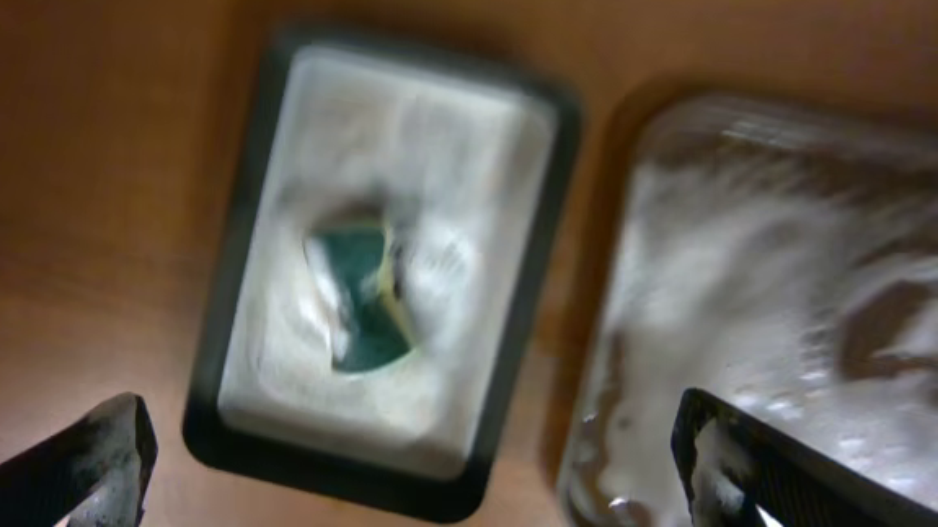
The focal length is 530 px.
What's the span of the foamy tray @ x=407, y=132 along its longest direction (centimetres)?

Best guess, 29.2cm.

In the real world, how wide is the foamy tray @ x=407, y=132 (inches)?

My estimate is 7.9in.

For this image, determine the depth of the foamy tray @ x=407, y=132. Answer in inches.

13.3in from the camera.

